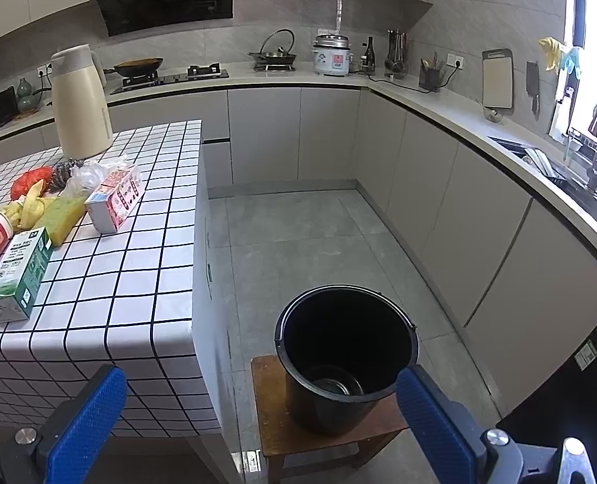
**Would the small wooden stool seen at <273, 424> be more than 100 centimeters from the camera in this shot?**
nope

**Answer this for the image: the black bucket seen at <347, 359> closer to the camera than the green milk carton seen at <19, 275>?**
nope

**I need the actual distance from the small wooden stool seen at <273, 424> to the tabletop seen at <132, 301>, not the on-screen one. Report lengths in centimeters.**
46.9 centimeters

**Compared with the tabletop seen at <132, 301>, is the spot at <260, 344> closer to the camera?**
nope

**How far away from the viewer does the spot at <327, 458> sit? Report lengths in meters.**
0.876 meters

